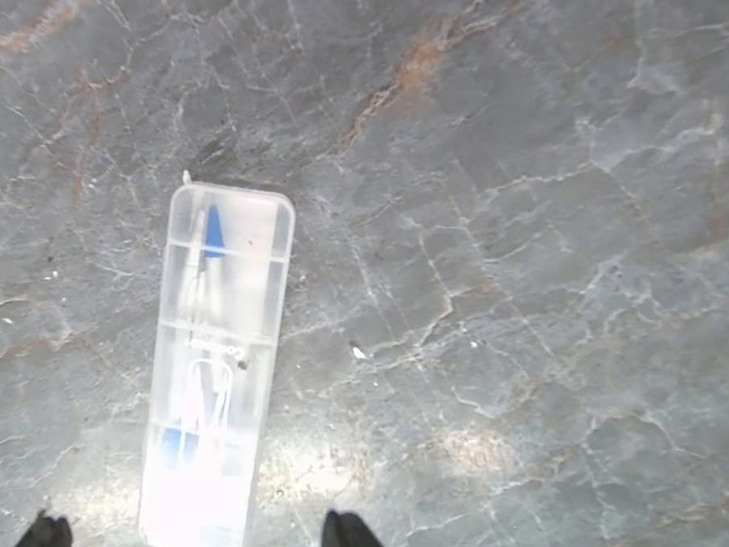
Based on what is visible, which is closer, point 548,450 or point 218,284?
point 218,284

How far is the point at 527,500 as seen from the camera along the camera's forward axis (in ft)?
0.71

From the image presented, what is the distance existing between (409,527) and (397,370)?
0.180 feet

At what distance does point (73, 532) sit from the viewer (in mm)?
203

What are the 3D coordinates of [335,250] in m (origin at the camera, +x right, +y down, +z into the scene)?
(-0.011, -0.008, 0.193)

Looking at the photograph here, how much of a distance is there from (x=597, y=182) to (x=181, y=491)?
0.575 feet

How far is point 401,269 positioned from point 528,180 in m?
0.05

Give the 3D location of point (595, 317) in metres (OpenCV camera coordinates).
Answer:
(0.069, 0.012, 0.206)

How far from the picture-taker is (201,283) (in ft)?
0.62

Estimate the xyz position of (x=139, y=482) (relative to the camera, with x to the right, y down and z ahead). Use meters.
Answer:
(-0.088, 0.077, 0.201)

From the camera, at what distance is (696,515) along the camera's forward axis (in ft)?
0.73

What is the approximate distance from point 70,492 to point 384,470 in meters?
0.12

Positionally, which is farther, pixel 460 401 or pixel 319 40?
pixel 460 401

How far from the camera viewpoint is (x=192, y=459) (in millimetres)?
202

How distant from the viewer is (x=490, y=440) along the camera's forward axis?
211 millimetres

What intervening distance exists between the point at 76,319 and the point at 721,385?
216mm

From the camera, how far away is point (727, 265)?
0.21 m

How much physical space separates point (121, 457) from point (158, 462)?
1.5 centimetres

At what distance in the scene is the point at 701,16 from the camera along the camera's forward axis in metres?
0.19

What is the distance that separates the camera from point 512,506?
21.6 centimetres

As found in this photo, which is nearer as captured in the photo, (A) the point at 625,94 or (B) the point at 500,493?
(A) the point at 625,94
